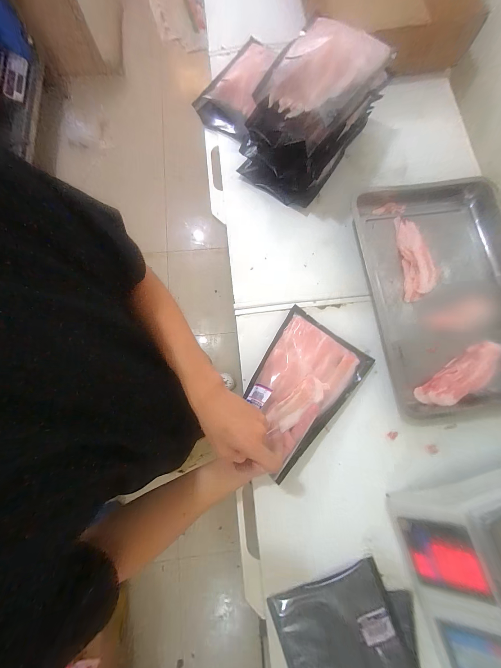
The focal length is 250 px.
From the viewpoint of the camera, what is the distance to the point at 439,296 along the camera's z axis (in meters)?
0.546

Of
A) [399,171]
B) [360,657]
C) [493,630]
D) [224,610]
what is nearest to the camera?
[493,630]

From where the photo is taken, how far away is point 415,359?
1.699ft

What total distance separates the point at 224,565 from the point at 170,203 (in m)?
2.482

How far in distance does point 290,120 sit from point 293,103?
0.118 feet

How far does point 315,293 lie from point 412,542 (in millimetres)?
489

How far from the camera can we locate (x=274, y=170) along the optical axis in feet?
1.823

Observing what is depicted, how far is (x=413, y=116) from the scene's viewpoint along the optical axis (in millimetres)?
677

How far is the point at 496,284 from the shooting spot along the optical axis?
55.1 centimetres

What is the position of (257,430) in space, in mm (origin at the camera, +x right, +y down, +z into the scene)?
(10, 134, 343)

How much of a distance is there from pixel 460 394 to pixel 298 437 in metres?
0.337

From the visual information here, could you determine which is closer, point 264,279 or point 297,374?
point 297,374

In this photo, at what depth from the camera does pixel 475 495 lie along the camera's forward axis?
0.420 meters

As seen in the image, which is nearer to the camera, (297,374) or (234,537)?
(297,374)

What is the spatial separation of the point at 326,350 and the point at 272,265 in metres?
0.228

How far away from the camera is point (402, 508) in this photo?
17.53 inches

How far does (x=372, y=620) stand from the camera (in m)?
0.428

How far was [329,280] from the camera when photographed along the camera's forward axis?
1.838 feet

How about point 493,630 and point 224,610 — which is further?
point 224,610

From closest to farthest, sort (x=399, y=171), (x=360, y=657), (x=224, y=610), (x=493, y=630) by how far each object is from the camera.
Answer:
(x=493, y=630) → (x=360, y=657) → (x=399, y=171) → (x=224, y=610)

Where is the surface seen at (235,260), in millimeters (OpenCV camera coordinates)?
(-34, -170, 571)

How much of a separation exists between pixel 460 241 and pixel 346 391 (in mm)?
459

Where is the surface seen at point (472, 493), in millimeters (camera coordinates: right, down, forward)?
(381, 273, 425)
